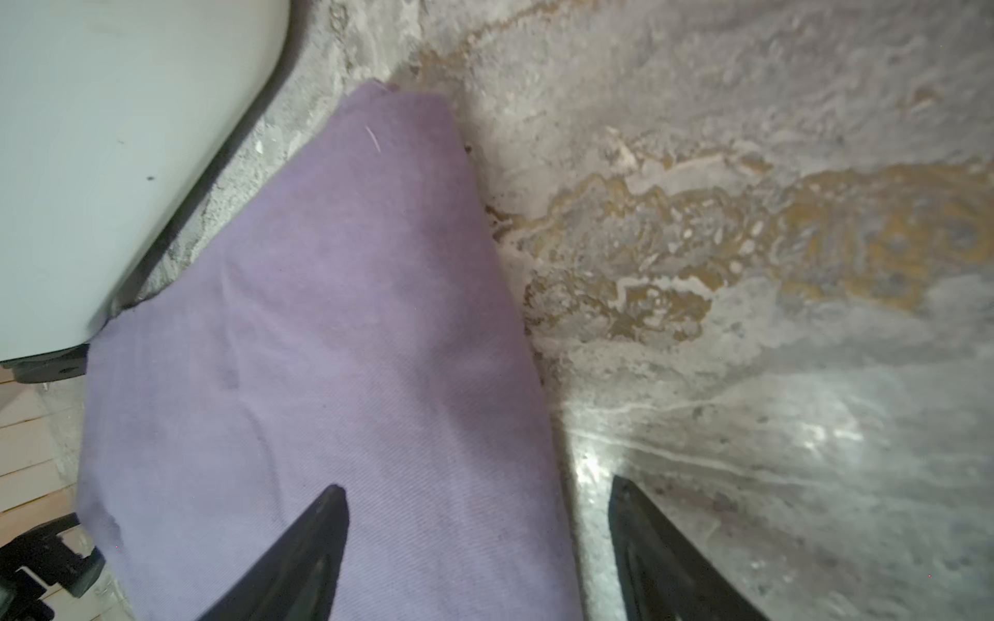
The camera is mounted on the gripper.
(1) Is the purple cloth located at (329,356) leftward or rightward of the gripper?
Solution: left
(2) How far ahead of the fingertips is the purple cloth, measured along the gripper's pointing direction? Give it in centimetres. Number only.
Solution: 4.7
